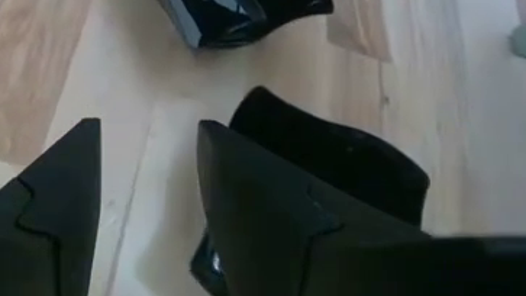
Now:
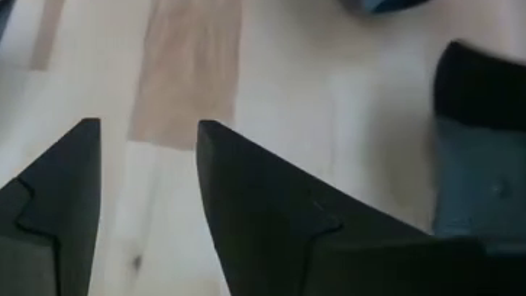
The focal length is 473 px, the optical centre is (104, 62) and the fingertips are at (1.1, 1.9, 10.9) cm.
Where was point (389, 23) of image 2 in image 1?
[217, 61]
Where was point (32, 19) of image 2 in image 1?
out of view
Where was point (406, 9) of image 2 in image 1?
[231, 49]
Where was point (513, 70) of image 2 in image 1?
[318, 123]
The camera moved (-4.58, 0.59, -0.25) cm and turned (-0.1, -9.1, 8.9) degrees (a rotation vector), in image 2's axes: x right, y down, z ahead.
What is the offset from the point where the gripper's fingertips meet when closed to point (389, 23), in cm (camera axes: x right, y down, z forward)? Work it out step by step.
In image 1: (217, 61)
Lens distortion: small
Without the rotation = (217, 61) rotated by (0.1, 9.1, -8.9) degrees = (298, 36)
Shift in x = 298 - 389 = -91 px
Pixels from centre = 298 - 104 = 194 px
Depth = (focal length · move right - pixels from centre · move ahead) / shift = (473 · (-4.58) - 194 · (-0.25)) / (-91) = (-2166.34 - (-48.5)) / (-91) = -2117.84 / (-91) = 23.3 cm
Right of the camera = (x - centre x) · depth / focal length = (389 - 104) · 23.3 / 473 = 14.0 cm
Down from the camera = (y - centre y) · depth / focal length = (23 - 62) · 23.3 / 473 = -1.9 cm
Offset = (right, down, depth) - fingertips = (14.0, -1.9, 23.3) - (1.1, 1.9, 10.9) = (12.9, -3.8, 12.4) cm
If I closed now, would that point be between the fingertips? no
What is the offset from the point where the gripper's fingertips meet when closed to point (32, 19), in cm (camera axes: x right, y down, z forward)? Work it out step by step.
In image 1: out of view, so can't triangulate
Depth by eye ≈ 24.2 cm
Right of the camera = (x - centre x) · depth / focal length = (32 - 104) · 24.2 / 473 = -3.7 cm
Down from the camera = (y - centre y) · depth / focal length = (19 - 62) · 24.2 / 473 = -2.2 cm
Offset = (right, down, depth) - fingertips = (-3.7, -2.2, 24.2) - (1.1, 1.9, 10.9) = (-4.8, -4.1, 13.3) cm
If I closed now, would that point be between the fingertips? no
